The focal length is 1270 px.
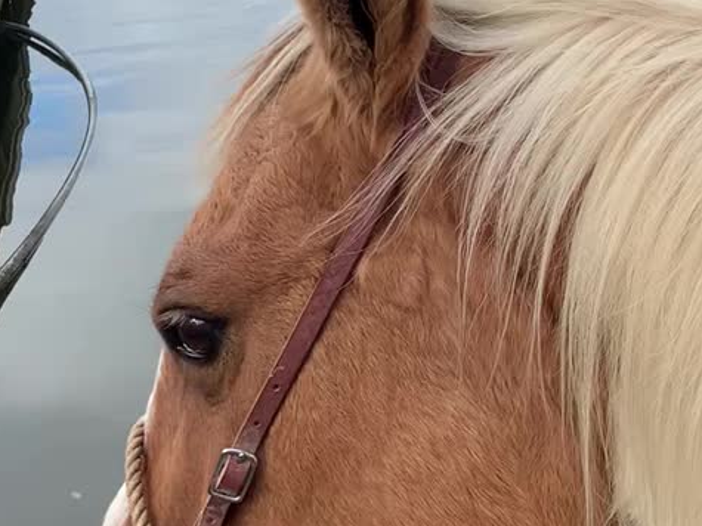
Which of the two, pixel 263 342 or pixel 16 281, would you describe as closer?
pixel 263 342

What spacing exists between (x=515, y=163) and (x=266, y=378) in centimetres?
32

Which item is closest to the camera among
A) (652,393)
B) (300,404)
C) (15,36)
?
(652,393)

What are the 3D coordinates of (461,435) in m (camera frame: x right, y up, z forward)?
(0.10, -0.15, 1.12)

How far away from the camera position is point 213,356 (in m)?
1.28

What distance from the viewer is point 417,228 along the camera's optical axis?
115 cm

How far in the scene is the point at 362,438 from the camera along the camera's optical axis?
118 centimetres

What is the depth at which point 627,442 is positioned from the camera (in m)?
1.04

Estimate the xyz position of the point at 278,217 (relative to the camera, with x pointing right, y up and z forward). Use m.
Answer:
(-0.07, 0.04, 1.22)

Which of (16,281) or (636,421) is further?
(16,281)

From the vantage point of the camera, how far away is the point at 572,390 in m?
1.08

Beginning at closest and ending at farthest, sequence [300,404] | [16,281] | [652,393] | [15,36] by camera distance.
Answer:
[652,393] < [300,404] < [16,281] < [15,36]

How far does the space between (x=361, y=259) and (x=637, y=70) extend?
0.30m

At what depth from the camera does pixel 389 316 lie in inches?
45.5

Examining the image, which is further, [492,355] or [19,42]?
[19,42]

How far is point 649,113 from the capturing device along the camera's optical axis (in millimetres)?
1059

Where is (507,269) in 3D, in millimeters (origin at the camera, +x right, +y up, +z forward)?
(137, -6, 1112)

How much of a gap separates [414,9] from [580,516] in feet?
1.52

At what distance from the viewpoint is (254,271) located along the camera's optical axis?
123 cm

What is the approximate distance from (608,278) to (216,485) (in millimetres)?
483

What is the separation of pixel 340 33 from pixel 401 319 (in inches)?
10.3

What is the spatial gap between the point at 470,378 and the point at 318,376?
0.50 feet

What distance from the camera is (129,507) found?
1.53 metres
